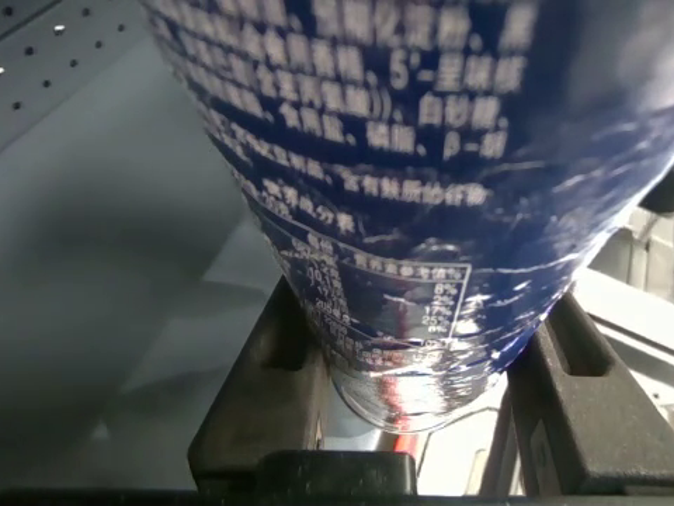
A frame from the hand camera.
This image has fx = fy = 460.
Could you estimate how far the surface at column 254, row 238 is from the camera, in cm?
29.1 cm
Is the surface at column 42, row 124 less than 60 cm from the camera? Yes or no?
yes
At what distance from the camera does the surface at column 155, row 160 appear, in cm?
31.1 cm
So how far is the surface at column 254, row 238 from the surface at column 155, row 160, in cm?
8.7 cm
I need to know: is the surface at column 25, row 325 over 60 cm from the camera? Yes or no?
no
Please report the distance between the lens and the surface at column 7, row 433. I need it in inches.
8.2 in
